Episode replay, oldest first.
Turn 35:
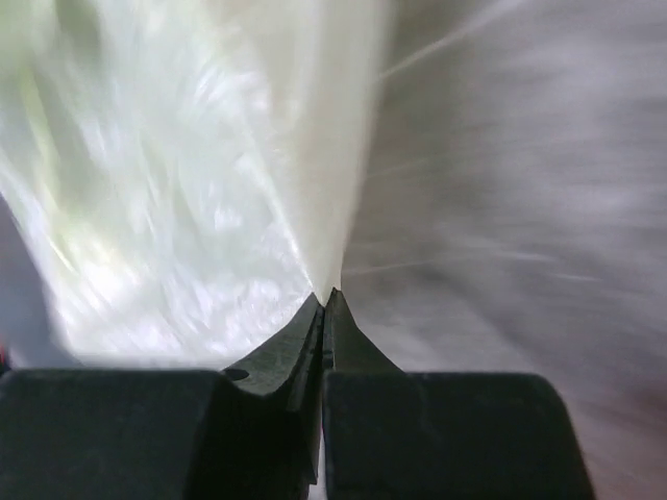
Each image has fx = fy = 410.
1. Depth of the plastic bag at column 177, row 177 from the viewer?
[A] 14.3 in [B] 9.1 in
[B]
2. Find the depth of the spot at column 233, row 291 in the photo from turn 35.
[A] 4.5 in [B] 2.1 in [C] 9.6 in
[C]
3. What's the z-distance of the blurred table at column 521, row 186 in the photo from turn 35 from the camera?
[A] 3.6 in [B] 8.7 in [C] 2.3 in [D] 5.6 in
[D]
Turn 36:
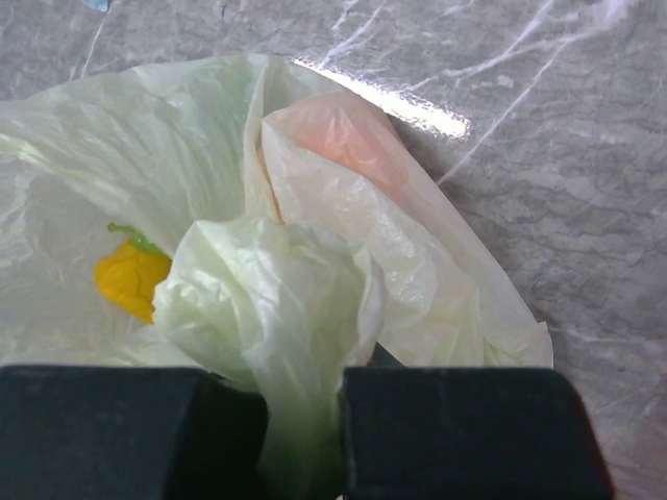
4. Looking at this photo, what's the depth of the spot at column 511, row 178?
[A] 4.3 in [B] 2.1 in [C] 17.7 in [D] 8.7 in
[D]
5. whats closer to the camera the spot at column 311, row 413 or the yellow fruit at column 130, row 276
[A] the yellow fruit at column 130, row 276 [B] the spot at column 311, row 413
[B]
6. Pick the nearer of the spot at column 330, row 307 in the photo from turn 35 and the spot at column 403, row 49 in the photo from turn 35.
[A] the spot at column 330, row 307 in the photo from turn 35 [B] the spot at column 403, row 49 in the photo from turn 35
[A]
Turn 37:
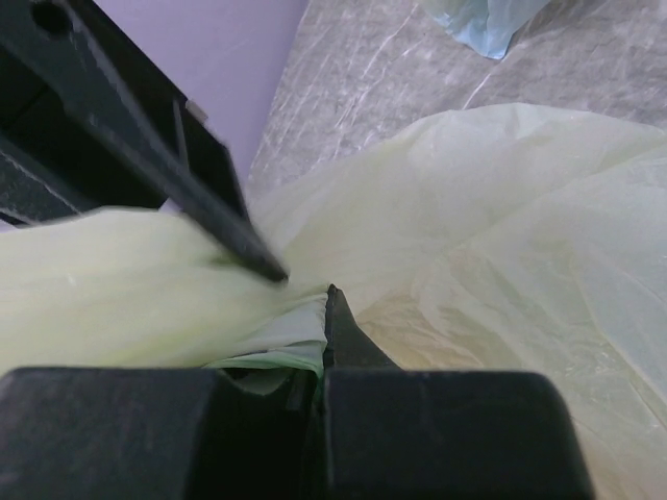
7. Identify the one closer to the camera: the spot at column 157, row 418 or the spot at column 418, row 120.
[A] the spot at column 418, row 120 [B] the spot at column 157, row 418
[B]
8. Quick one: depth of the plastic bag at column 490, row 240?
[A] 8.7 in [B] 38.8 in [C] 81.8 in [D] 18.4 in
[A]
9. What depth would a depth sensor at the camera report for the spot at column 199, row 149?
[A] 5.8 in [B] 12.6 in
[A]
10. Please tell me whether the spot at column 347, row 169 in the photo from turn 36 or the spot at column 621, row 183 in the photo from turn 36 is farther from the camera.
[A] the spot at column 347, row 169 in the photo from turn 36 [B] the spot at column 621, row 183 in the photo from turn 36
[B]
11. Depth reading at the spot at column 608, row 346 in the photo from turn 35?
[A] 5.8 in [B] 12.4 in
[A]
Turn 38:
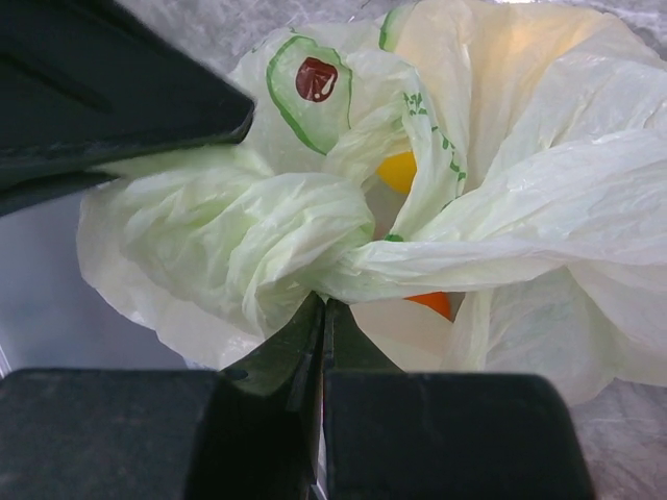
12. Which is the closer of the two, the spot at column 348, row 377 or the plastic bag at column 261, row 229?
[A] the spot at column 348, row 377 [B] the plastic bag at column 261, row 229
[A]
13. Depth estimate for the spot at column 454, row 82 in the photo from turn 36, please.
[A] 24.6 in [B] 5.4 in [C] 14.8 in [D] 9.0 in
[D]
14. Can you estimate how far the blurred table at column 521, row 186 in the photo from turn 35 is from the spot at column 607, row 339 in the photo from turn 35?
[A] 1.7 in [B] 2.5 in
[B]
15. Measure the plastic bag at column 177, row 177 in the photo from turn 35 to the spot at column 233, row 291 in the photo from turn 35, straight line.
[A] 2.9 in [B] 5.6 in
[A]
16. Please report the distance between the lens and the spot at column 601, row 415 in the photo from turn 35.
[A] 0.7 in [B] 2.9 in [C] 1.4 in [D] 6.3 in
[D]
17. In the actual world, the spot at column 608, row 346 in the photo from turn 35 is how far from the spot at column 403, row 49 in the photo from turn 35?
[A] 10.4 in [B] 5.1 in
[B]
